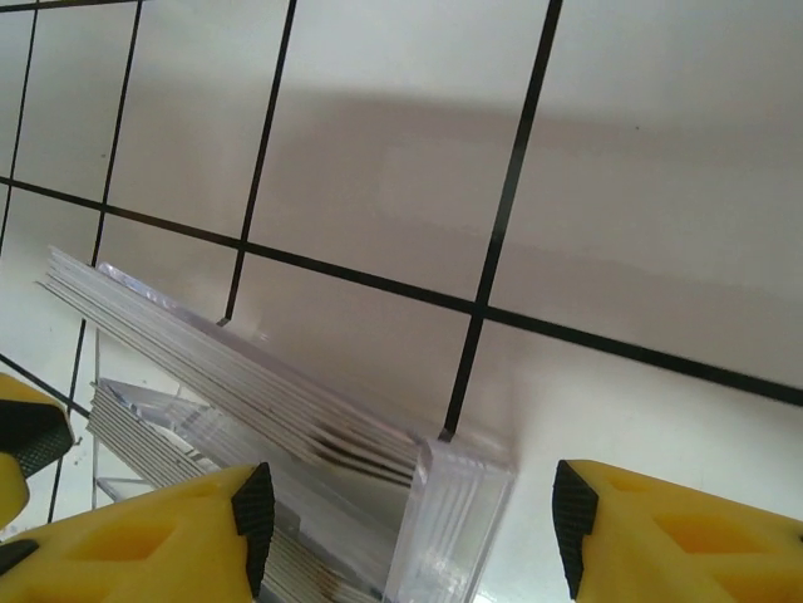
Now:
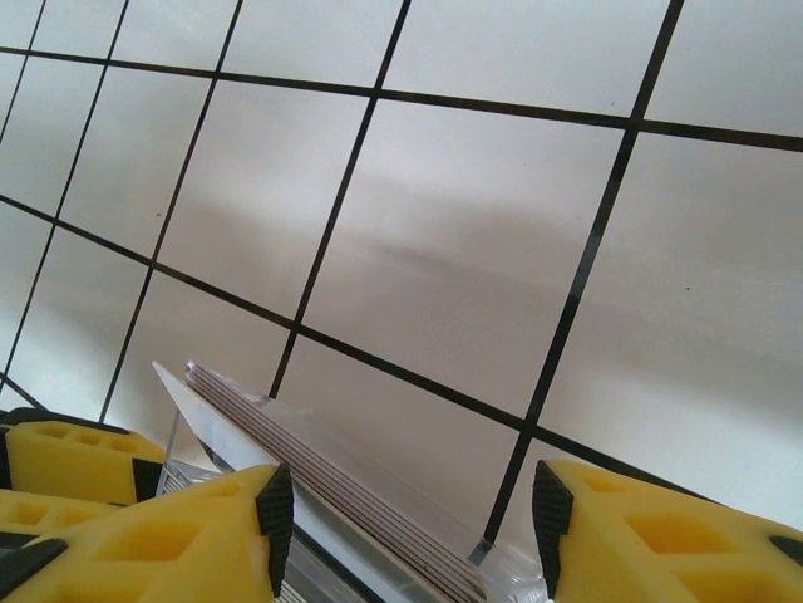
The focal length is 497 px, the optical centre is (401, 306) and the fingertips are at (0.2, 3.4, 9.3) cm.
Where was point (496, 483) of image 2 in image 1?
[452, 373]
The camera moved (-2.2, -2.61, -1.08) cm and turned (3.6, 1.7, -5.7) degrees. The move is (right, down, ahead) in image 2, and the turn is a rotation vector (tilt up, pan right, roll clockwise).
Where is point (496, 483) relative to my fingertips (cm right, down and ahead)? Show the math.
Same point in image 1: (452, 373)
Lens distortion: small
Without the rotation = (452, 373) rotated by (-3.6, -1.7, 5.7) degrees = (429, 409)
Shift in y = 409 − 483 = -74 px
Pixels from centre = 409 − 306 = 103 px
Depth = (focal length × move down − pixels from centre × move ahead) ÷ shift = (497 × (-2.61) − 103 × (-1.08)) ÷ (-74) = (-1297.17 − (-111.24)) ÷ (-74) = -1185.93 ÷ (-74) = 16.0 cm
Right of the camera = (x − centre x) × depth ÷ focal length = (496 − 401) × 16.0 ÷ 497 = 3.1 cm
Down from the camera = (y − centre y) × depth ÷ focal length = (483 − 306) × 16.0 ÷ 497 = 5.7 cm
From the fingertips = (right, down, depth) − fingertips = (3.1, 5.7, 16.0) − (0.2, 3.4, 9.3) = (2.9, 2.3, 6.7) cm
If I closed now, would that point be between the fingertips? no
